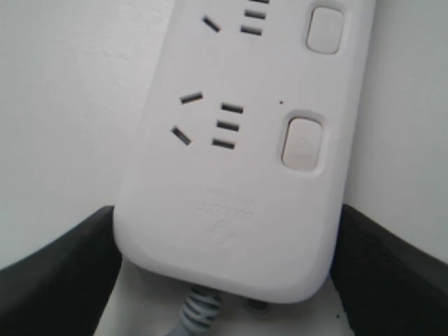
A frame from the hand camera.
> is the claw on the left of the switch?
yes
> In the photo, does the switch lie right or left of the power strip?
right
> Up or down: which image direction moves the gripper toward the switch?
up
